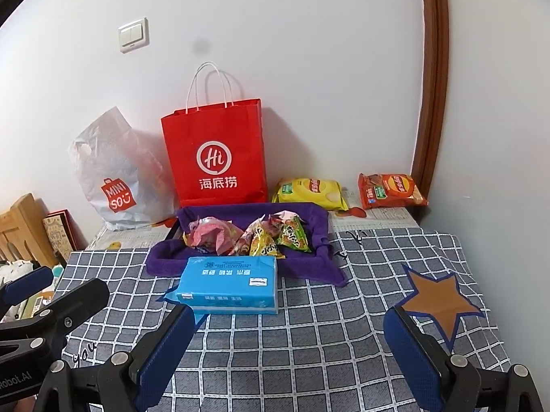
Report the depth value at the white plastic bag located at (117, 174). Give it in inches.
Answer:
Roughly 18.8in
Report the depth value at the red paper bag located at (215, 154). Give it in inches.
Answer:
Roughly 21.0in
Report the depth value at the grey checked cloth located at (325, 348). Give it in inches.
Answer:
Roughly 12.9in
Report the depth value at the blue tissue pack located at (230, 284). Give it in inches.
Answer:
Roughly 14.2in
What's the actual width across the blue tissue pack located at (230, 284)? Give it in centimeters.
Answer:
Roughly 9.5cm
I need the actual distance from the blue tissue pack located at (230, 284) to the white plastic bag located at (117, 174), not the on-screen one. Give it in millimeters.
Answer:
Roughly 406mm
